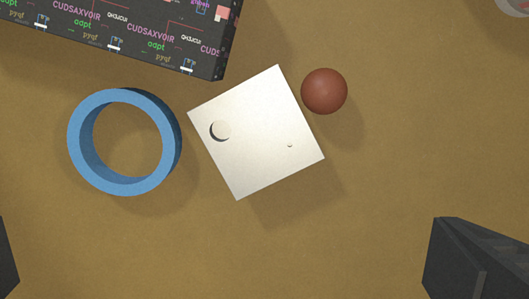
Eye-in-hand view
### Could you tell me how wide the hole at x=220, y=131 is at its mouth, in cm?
2

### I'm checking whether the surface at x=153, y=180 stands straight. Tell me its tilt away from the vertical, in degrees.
90

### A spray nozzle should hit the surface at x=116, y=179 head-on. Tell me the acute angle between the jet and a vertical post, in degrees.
90

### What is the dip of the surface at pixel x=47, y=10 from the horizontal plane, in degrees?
0

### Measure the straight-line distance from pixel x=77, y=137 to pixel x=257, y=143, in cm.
16

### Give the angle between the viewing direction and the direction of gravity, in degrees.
13

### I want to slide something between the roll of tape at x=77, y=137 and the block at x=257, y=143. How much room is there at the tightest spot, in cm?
2

